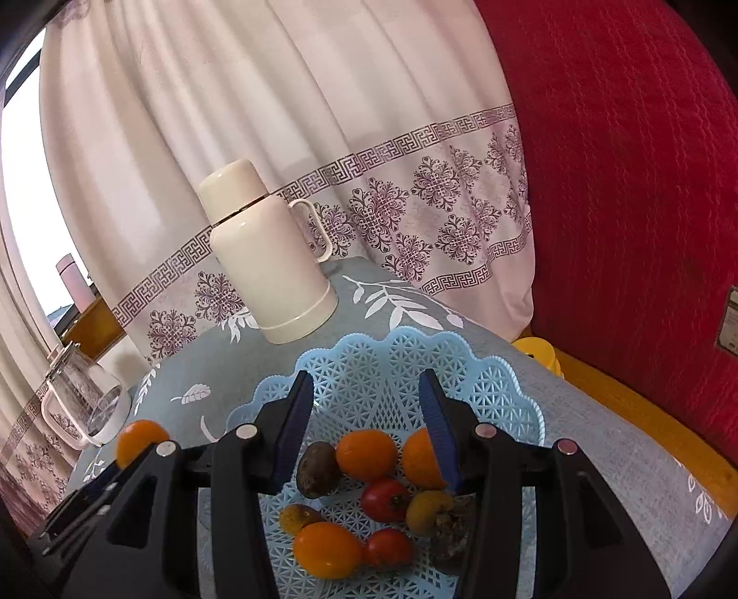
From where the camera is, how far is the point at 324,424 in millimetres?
215

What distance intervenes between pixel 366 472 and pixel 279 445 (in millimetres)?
96

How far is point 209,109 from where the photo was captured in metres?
0.42

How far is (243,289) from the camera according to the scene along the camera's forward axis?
350 mm

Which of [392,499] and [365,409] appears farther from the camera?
[365,409]

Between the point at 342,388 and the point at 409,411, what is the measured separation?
0.191 ft

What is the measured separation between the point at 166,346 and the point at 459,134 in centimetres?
91.1

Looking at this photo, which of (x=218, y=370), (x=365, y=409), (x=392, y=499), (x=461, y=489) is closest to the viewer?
(x=461, y=489)

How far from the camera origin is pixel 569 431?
0.428 ft

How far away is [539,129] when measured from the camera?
2.150ft

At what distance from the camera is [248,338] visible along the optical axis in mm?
433

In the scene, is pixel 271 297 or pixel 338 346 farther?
pixel 271 297

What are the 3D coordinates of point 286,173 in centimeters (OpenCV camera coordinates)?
(-17.1, -27.6, 54.1)

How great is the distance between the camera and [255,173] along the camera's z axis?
0.32m

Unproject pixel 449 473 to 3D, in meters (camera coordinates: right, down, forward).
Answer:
(0.025, 0.052, 0.072)

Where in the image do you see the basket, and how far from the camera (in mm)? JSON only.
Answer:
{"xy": [466, 368], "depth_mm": 172}

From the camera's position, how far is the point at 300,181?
559mm

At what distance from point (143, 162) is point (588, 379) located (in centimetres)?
145.4
